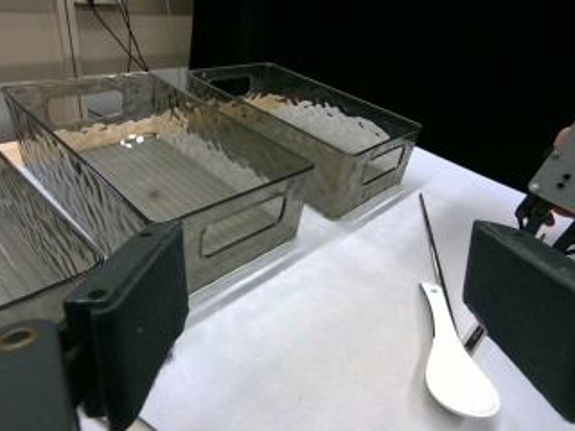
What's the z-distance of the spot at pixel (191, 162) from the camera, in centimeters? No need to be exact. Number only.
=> 45
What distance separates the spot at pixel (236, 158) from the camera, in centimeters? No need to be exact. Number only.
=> 40
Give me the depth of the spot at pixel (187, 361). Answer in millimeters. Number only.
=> 247
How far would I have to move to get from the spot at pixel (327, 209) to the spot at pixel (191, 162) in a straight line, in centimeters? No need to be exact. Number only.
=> 17
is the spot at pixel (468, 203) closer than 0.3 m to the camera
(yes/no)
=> No
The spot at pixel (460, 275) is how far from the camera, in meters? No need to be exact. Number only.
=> 0.36
